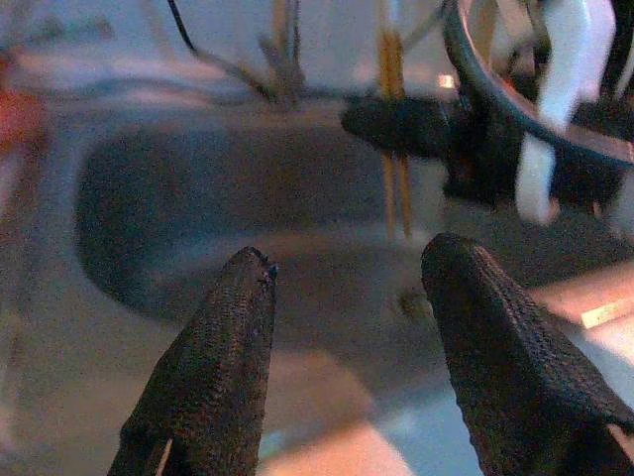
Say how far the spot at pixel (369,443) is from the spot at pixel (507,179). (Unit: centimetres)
12
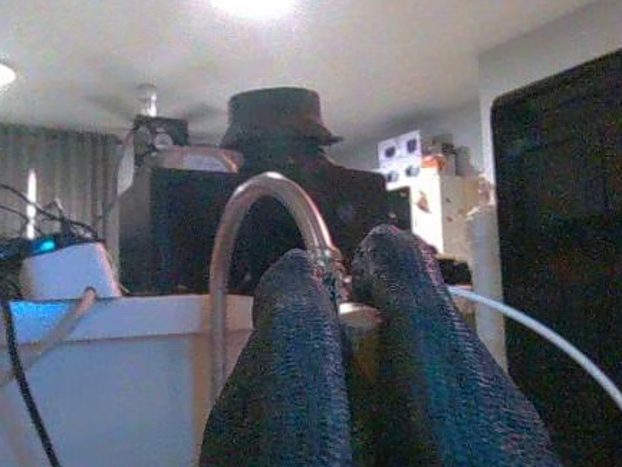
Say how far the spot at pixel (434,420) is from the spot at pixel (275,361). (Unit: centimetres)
2
